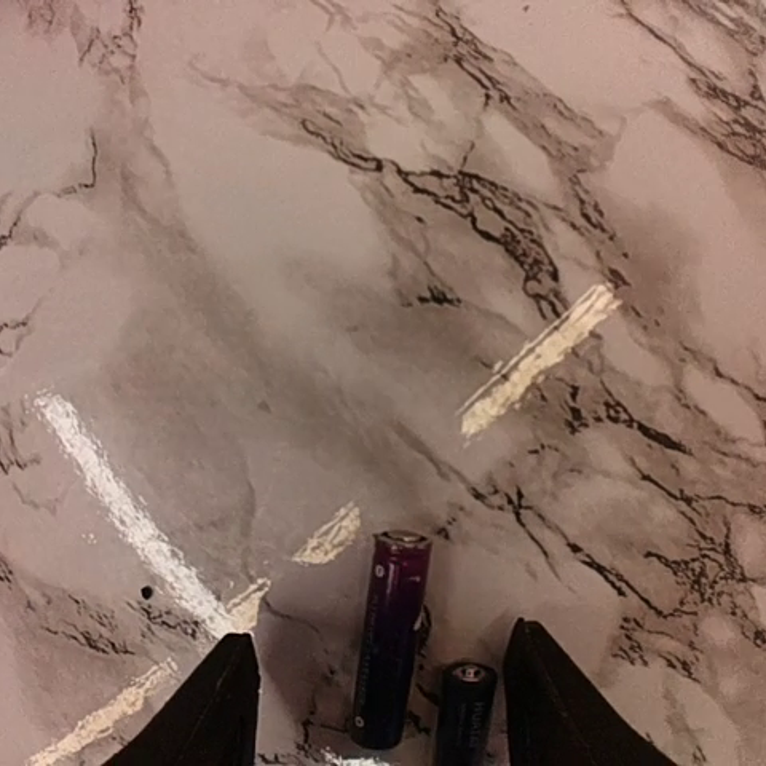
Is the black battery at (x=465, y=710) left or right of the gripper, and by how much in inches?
Right: 0.6 in.
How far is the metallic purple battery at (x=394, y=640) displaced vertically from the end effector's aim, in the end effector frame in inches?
Up: 0.3 in.
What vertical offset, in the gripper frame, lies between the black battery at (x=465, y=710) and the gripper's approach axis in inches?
Down: 0.3 in.
